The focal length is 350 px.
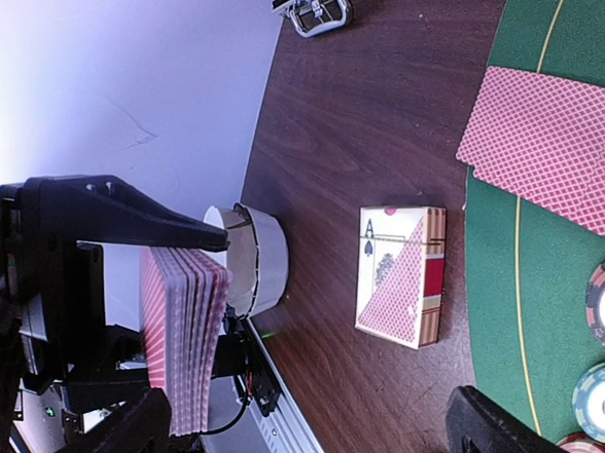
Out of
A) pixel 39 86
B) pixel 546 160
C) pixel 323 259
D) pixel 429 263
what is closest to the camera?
pixel 546 160

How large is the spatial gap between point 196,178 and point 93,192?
0.442m

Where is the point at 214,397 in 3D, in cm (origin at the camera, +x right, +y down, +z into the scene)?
(-18.5, 35.9, 66.0)

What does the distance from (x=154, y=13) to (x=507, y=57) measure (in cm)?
45.8

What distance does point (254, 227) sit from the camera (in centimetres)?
37.6

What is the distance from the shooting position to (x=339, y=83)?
1.056ft

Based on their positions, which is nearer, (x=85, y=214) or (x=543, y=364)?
(x=85, y=214)

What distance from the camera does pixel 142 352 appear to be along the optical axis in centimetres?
16.9

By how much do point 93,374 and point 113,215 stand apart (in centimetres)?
8.0

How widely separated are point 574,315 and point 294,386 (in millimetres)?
319

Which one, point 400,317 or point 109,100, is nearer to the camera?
point 400,317

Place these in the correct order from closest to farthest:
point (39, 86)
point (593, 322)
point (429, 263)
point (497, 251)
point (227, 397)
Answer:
point (593, 322) < point (497, 251) < point (429, 263) < point (39, 86) < point (227, 397)

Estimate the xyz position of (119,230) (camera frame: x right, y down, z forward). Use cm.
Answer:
(-7.2, 0.2, 12.6)

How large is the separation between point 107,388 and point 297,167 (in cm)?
30.4

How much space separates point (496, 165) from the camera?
6.63 inches

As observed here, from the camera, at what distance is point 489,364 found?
0.175m

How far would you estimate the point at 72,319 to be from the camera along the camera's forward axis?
0.486ft

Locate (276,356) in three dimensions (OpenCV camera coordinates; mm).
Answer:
(-33, 166, 422)

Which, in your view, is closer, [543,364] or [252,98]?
[543,364]

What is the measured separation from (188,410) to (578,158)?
0.636ft

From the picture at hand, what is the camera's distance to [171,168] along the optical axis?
528 millimetres

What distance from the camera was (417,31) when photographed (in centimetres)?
23.1

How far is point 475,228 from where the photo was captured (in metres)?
0.191
